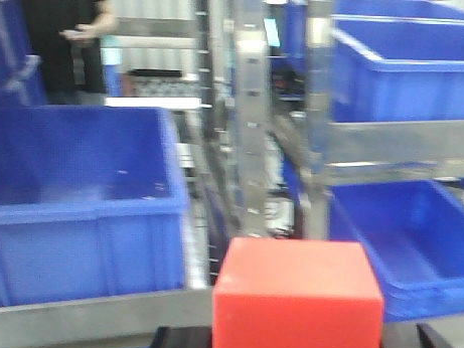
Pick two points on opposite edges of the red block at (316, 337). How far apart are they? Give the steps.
Actual span ≈ 3.4 cm
Endpoints: (213, 334), (379, 340)
Apparent span = sqrt((379 - 213)^2 + (340 - 334)^2) = 166 px
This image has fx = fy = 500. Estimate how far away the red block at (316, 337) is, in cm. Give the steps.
Distance = focal length * actual span / apparent span = 500 * 3.4 / 166 = 10.2 cm
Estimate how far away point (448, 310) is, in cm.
102.6
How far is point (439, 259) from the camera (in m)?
1.31
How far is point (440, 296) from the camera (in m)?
1.01
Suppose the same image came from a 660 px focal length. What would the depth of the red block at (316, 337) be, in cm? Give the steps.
Distance = focal length * actual span / apparent span = 660 * 3.4 / 166 = 13.5 cm
